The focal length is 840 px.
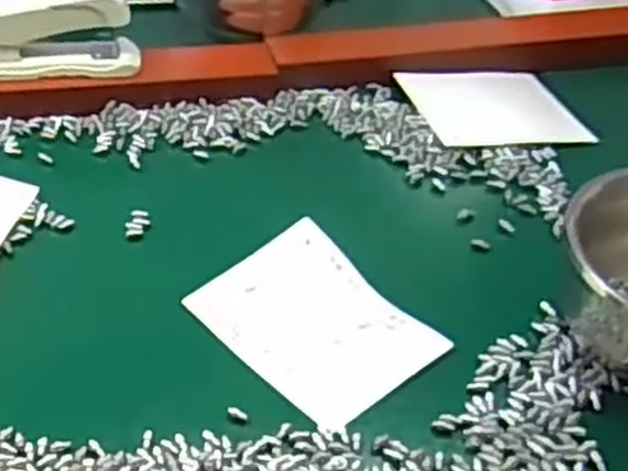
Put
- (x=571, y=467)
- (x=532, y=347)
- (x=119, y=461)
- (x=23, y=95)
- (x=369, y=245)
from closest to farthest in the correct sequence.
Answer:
(x=119, y=461) < (x=571, y=467) < (x=532, y=347) < (x=369, y=245) < (x=23, y=95)

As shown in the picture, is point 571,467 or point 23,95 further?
point 23,95

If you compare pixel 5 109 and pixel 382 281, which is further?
pixel 5 109

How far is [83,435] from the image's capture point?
14.50 inches

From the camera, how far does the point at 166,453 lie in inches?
14.41

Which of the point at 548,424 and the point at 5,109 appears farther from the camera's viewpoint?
the point at 5,109

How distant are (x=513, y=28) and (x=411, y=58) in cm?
9.0

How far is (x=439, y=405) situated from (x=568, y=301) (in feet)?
0.349

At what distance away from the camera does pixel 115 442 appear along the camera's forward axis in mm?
368

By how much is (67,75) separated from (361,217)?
218mm

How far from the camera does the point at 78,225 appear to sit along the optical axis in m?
0.488

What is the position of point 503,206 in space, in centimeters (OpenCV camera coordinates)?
(10.9, -1.5, 54.9)

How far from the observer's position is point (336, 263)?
0.479 metres

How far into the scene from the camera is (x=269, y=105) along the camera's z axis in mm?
601

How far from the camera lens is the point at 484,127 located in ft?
1.964

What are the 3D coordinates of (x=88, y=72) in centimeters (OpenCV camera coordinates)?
(-15.1, -11.0, 56.5)

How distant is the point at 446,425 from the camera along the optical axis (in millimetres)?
409

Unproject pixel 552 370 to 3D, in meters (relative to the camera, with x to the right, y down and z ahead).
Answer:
(0.115, 0.069, 0.445)

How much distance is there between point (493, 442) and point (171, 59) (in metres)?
0.337

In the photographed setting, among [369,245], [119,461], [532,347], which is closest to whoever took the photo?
[119,461]

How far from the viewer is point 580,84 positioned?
0.740 meters

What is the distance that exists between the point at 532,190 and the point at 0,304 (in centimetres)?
33.1

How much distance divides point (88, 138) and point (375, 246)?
20.0 cm
